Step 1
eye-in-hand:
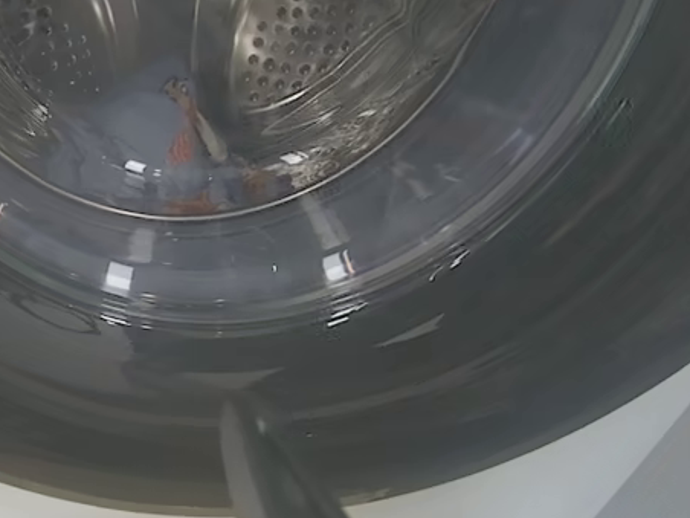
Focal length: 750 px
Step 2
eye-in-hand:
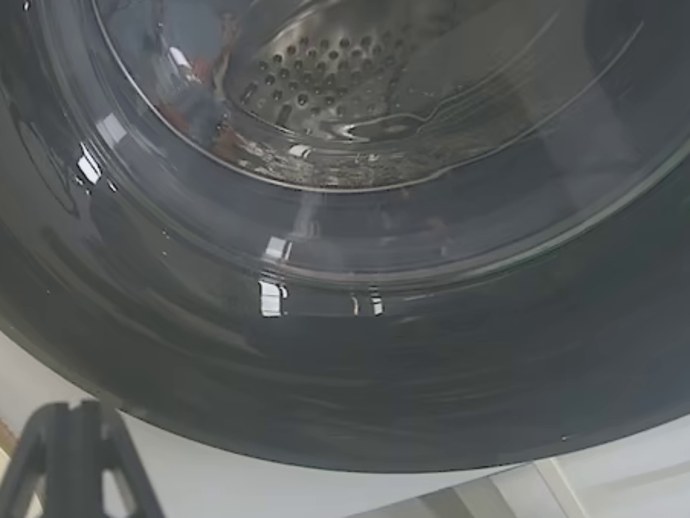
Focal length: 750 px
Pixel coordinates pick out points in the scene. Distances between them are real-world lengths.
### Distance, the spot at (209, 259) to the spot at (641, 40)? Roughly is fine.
194 mm

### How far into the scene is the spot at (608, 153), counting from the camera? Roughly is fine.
349 mm

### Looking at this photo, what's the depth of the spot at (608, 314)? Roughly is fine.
362 mm

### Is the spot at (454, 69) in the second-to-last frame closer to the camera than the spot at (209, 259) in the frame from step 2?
Yep

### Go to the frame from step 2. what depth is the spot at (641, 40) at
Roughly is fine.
328 mm

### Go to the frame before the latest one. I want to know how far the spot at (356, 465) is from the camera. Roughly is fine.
340 mm

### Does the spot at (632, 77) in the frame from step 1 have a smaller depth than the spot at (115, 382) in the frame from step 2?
Yep

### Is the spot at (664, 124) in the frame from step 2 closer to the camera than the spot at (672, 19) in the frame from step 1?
Nope

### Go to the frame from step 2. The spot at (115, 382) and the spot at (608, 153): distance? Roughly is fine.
239 mm

